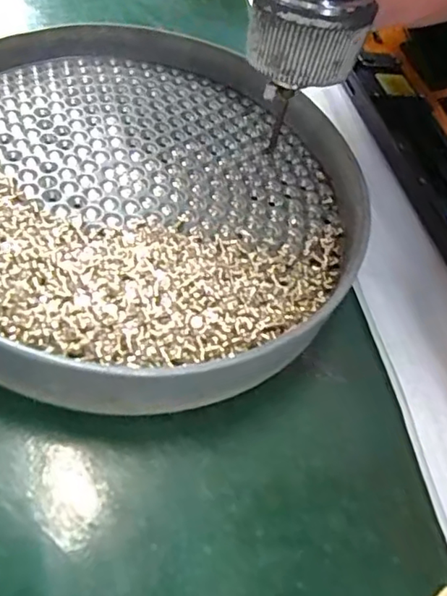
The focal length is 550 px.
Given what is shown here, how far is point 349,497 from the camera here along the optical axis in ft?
0.375

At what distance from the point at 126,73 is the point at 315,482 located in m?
0.123

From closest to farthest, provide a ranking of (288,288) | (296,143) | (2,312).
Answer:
(2,312) → (288,288) → (296,143)

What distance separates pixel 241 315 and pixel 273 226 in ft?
0.107

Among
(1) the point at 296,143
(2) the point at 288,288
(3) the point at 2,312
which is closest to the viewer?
(3) the point at 2,312

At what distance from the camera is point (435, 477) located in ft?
0.390

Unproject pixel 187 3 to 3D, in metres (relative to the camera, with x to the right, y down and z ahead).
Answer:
(-0.014, -0.122, 0.210)

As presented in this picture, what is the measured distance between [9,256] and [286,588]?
0.255ft

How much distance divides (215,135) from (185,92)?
0.021m

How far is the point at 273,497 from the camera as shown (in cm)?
11.1

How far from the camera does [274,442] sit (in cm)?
11.7

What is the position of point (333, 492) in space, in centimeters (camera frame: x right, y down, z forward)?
(1.9, 3.4, 11.4)

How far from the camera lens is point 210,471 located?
0.110 m

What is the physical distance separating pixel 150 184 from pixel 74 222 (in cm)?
2.4

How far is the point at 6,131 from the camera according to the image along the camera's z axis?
0.135m

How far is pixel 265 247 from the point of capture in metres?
0.133

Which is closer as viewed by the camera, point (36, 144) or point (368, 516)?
point (368, 516)

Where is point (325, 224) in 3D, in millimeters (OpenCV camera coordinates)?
(25, -20, 142)

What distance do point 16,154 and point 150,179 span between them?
0.035 m

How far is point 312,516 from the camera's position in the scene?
0.362 ft

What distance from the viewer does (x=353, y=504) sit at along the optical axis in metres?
0.114

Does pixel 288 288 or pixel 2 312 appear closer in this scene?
pixel 2 312
